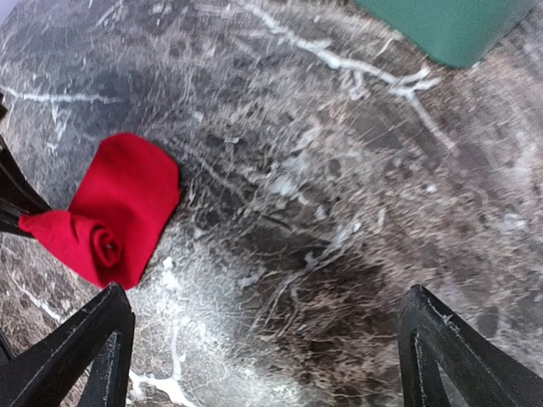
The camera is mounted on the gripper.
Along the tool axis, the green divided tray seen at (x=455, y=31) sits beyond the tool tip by 9.4cm.
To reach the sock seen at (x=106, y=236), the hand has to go left.
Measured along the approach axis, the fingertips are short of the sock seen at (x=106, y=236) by 5.4cm.
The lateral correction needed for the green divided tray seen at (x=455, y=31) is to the right.
